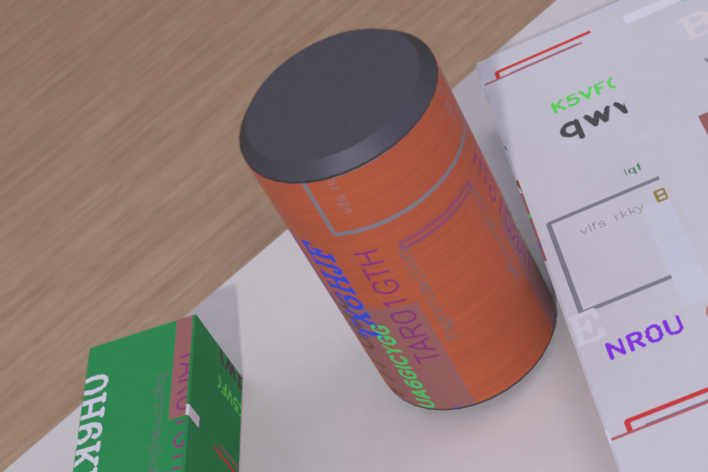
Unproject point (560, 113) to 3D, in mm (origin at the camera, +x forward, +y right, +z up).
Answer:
(559, 74, 44)

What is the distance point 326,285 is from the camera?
502 mm

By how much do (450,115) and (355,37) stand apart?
43mm

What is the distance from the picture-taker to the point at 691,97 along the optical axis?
0.537 m

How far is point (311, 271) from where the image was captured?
1.997 ft

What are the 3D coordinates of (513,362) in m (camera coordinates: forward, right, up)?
(0.516, 0.053, -0.042)

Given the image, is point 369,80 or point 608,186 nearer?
point 369,80

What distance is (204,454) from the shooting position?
1.726 ft

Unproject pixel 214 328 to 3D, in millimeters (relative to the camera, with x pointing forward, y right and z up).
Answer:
(609, -55, -36)

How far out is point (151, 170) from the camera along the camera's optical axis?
2.191 m

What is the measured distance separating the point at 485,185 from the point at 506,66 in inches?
4.56

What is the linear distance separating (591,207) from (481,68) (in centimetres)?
9.8

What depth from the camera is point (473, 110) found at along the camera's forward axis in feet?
2.085

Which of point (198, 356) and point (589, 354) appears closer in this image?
point (589, 354)

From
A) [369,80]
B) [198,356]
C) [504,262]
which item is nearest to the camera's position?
[369,80]

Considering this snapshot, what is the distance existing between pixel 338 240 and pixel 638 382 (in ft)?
0.326

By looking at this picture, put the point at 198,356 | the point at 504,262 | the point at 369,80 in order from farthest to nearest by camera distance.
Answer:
the point at 198,356
the point at 504,262
the point at 369,80

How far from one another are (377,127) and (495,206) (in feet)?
0.202

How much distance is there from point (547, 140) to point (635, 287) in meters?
0.084

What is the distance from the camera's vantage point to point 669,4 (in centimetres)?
57.7

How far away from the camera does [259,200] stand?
6.708 ft

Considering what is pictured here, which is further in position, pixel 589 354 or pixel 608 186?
pixel 608 186

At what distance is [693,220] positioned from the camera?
0.498 m
